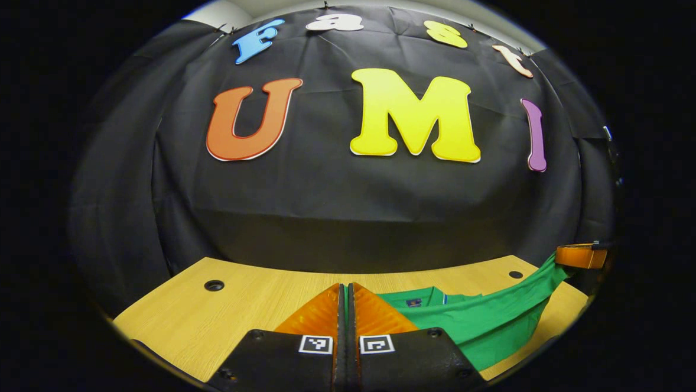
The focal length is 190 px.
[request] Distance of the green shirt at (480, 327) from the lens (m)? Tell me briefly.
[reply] The green shirt at (480, 327) sits 0.183 m from the camera.
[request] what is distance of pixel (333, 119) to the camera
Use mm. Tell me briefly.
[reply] The camera is separated from pixel (333, 119) by 429 mm.
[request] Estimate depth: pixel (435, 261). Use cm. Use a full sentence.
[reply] Relative to the camera, pixel (435, 261) sits at a depth of 43.7 cm.
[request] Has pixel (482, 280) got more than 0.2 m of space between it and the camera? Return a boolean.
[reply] True
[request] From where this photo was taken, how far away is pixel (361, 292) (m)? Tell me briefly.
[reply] Pixel (361, 292) lies at roughly 0.119 m from the camera.
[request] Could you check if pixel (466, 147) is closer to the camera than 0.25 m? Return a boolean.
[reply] False
